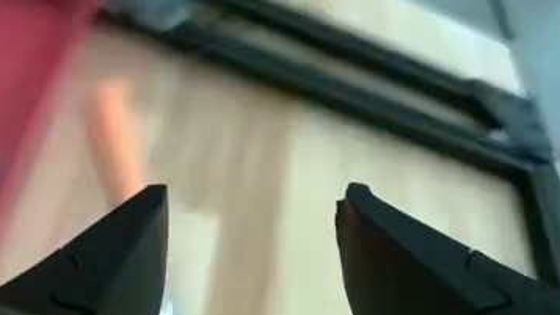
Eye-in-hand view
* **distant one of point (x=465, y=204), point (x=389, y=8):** point (x=389, y=8)
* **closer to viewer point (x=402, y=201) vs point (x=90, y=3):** point (x=90, y=3)
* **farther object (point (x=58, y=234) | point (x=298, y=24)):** point (x=298, y=24)
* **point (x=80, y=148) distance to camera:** 26.3 cm
